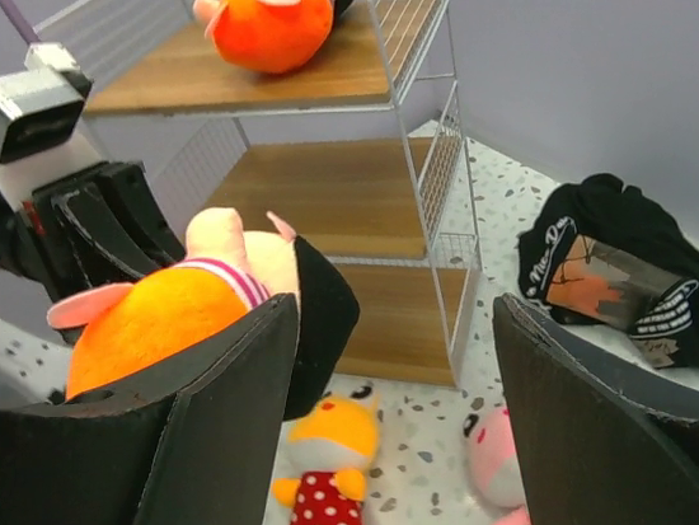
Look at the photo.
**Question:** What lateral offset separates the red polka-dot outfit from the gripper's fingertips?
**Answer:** Left by 2.8 inches.

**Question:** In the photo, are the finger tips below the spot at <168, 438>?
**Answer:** No.

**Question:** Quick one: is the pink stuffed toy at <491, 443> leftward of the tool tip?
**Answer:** No.

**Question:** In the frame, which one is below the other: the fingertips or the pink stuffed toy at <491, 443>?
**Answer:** The pink stuffed toy at <491, 443>.

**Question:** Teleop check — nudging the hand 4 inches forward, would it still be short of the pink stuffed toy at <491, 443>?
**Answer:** No.

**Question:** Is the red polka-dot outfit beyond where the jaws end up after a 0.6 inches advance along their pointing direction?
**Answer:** Yes.

